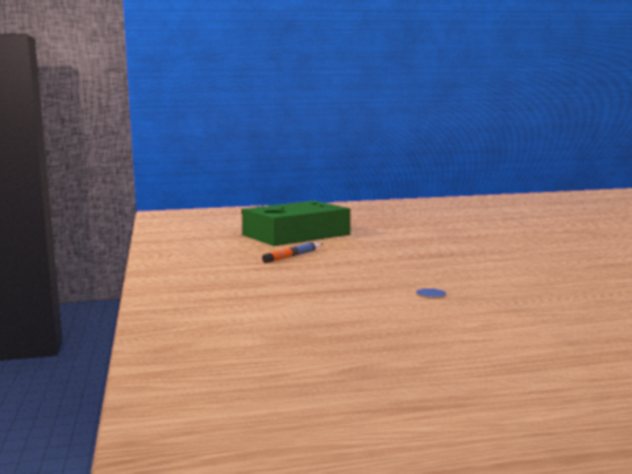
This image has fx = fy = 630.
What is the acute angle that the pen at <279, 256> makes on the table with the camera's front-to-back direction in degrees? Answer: 41
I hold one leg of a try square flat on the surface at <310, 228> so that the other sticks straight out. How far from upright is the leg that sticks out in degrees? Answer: 90
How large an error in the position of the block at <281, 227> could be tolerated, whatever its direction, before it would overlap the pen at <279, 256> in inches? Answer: 1.6
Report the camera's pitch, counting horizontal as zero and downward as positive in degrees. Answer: 12
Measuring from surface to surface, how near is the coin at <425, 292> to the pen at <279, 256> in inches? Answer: 6.5
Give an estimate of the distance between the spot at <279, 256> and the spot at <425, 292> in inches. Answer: 6.9
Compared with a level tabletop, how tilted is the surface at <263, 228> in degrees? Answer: 90
